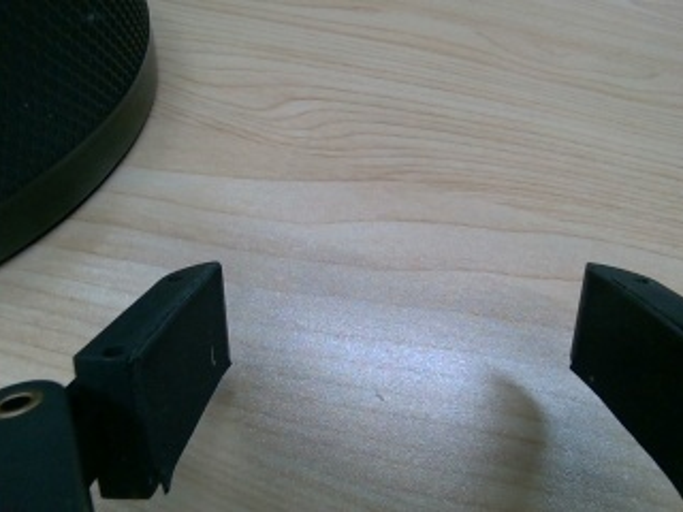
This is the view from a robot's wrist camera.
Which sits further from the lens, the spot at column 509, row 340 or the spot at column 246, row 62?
The spot at column 246, row 62.

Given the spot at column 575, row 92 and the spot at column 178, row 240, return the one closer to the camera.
The spot at column 178, row 240.

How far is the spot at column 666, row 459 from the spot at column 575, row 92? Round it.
15 centimeters.

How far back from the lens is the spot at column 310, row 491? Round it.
9 centimeters.

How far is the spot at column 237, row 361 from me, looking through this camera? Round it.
11 centimeters.

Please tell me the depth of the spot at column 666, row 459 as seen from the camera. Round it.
7 centimeters.

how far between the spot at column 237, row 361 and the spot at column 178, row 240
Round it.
4 centimeters.

